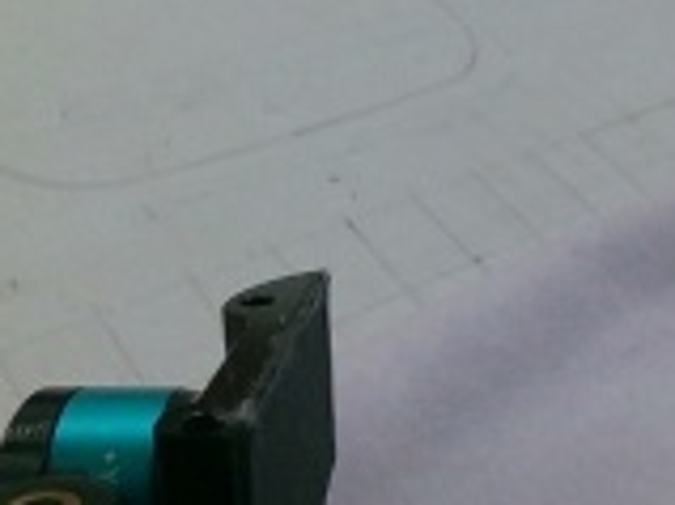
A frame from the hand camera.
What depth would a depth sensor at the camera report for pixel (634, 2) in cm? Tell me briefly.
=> 31.0cm, roughly.
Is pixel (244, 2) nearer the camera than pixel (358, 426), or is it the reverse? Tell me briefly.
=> Pixel (358, 426), by the look of it.
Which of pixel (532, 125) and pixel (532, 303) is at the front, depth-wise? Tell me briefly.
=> Going with pixel (532, 303).
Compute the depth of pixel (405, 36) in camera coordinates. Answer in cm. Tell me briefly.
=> Maybe 27.5cm.
